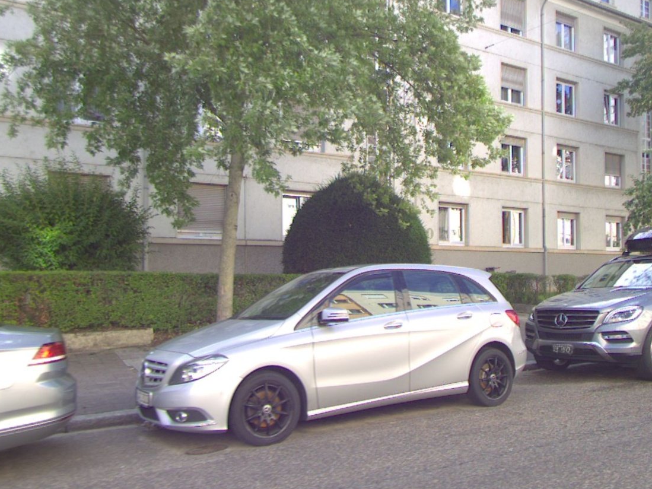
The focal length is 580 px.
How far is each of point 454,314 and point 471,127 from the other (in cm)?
571

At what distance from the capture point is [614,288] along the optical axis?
806cm

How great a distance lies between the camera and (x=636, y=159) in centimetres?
3050

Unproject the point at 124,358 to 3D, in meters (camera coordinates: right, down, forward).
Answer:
(-3.28, 1.78, 9.56)

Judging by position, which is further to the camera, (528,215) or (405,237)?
(528,215)

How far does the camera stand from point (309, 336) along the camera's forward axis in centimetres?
535

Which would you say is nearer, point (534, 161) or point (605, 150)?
point (534, 161)

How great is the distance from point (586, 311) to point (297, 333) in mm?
4657

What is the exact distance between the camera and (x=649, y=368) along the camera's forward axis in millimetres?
7518

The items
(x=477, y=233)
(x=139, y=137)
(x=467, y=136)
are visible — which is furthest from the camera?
(x=477, y=233)

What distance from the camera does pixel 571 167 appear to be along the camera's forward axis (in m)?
27.8

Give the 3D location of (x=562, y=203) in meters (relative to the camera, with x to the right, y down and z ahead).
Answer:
(11.01, -1.83, 27.00)

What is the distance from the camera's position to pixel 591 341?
7723 millimetres

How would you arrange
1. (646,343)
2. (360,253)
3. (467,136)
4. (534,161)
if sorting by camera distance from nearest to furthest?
(646,343), (467,136), (360,253), (534,161)

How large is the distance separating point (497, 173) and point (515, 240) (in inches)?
128

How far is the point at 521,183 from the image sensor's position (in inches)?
1013

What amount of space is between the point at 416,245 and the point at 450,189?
9545 millimetres

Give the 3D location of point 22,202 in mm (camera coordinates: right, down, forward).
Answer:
(-6053, -808, 11862)

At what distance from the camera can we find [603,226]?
2964cm

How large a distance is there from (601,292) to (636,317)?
61cm

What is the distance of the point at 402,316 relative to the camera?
19.5 ft

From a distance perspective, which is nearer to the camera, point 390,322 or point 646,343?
point 390,322

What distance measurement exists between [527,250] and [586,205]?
4688 millimetres
